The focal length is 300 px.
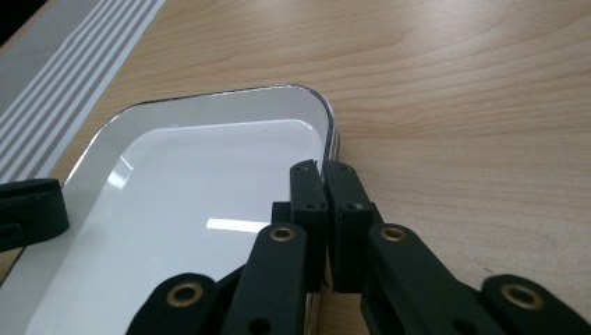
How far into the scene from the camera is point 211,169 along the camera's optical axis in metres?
0.176

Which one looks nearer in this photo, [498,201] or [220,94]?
[498,201]

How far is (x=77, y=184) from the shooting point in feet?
0.592

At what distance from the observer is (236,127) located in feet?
0.611

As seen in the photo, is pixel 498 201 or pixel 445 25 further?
pixel 445 25

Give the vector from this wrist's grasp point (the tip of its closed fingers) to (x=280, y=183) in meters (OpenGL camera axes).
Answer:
(-0.016, -0.002, -0.042)

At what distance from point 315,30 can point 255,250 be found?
0.651 feet

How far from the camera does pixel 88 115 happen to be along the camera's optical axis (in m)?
0.267

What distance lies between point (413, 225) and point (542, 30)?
12.8cm

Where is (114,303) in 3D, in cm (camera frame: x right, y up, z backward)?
(-8.7, -6.6, -14.5)

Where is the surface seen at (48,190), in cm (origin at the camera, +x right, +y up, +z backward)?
(-13.0, -1.2, -15.8)

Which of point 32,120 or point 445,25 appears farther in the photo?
point 32,120

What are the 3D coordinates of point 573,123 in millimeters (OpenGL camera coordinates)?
(117, 18, -127)

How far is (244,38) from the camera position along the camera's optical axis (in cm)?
24.8

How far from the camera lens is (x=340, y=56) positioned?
0.647ft

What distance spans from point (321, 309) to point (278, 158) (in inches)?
3.09

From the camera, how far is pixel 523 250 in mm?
109

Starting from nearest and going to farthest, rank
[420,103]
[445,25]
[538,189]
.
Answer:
[538,189]
[420,103]
[445,25]

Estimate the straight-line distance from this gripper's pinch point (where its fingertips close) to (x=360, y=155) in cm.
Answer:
4.9

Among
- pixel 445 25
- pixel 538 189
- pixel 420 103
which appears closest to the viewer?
pixel 538 189

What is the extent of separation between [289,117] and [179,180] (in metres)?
0.075

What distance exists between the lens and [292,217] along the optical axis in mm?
77

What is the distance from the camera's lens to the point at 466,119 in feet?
0.473

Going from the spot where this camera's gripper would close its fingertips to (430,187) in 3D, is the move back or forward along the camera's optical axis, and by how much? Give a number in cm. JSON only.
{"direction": "forward", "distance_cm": 2.0}

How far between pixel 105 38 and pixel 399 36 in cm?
33.5

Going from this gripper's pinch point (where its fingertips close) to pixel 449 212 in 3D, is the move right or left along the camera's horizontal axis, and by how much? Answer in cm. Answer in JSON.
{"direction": "right", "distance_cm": 5.5}

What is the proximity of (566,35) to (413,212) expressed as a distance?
0.121 m
